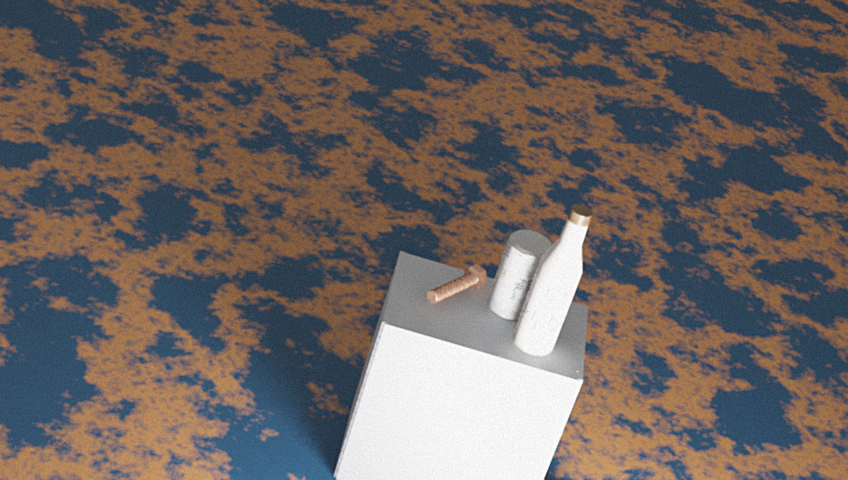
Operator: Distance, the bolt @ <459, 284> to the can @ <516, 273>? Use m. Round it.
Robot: 0.1 meters
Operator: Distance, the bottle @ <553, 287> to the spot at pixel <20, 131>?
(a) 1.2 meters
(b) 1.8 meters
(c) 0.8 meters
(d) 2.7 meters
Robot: (a)
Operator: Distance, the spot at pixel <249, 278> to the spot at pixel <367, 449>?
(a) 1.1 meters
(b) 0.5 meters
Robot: (b)
